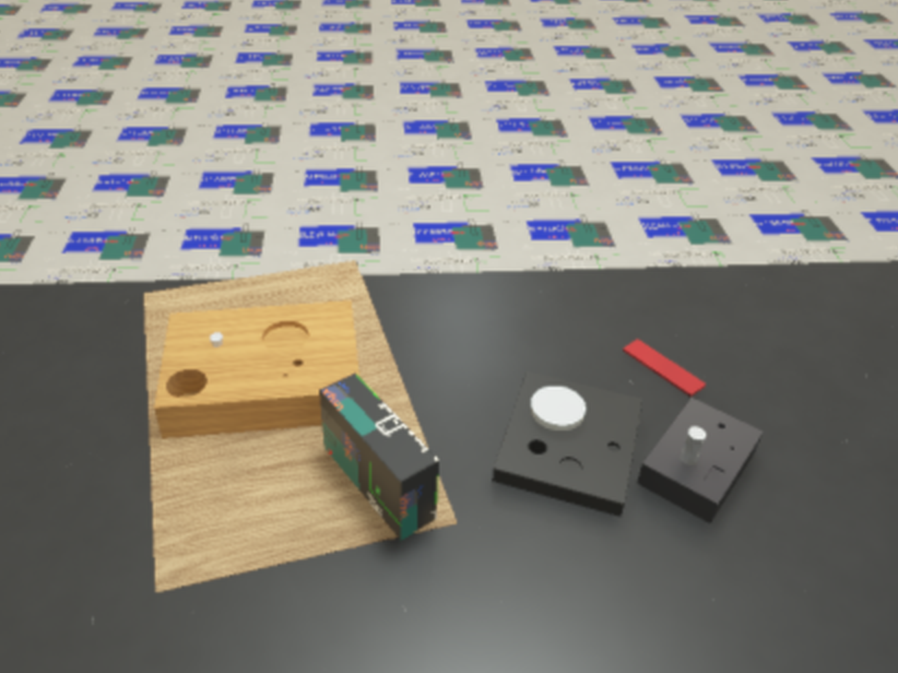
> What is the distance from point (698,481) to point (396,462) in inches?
approx. 10 in
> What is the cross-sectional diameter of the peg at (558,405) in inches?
approx. 2 in
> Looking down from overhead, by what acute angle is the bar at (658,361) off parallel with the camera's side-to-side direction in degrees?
approx. 50°
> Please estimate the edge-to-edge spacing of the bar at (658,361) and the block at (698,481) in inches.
approx. 1 in
